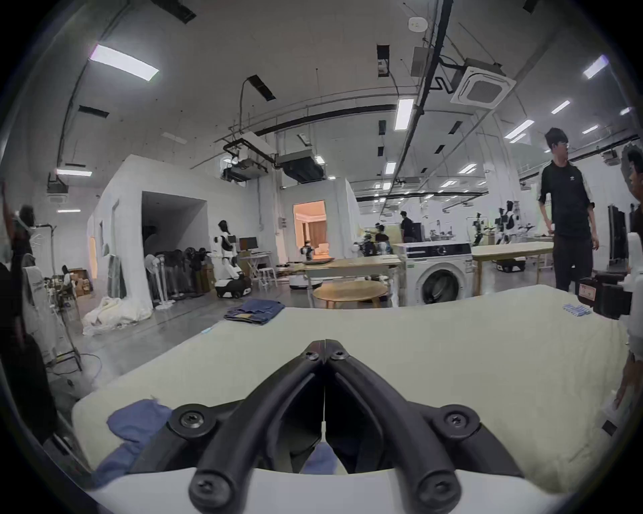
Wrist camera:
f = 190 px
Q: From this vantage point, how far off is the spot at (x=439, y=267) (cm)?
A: Close to 130.0 cm.
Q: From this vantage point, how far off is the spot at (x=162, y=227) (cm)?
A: Close to 476.7 cm.
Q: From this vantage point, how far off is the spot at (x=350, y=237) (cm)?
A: Close to 634.7 cm.
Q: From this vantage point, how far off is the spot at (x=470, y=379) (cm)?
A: Close to 31.0 cm.
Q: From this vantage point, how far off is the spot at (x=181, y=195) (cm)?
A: Close to 350.5 cm.
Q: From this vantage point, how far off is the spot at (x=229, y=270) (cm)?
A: Close to 350.7 cm.
